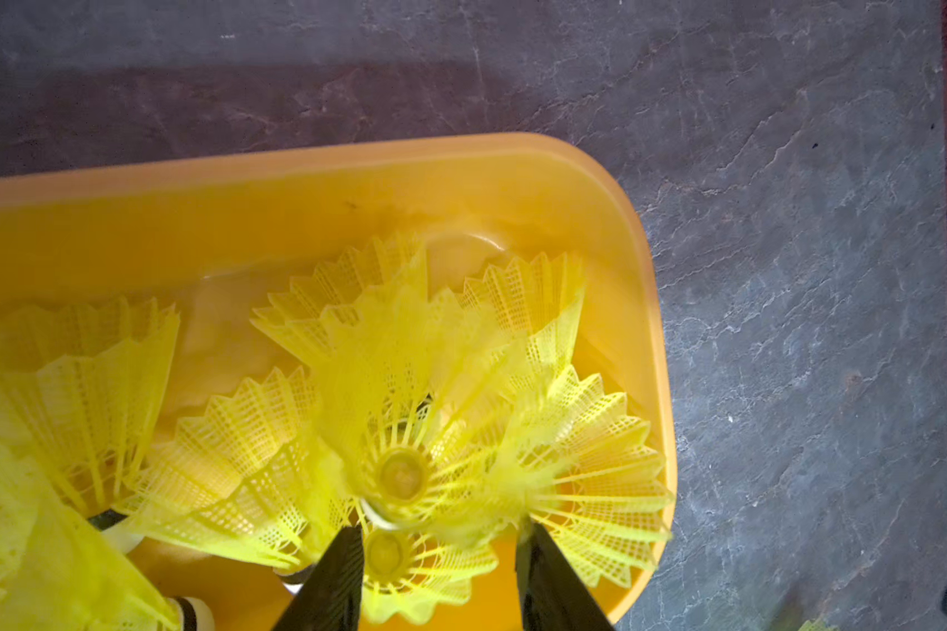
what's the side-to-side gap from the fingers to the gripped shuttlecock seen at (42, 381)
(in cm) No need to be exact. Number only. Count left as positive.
10
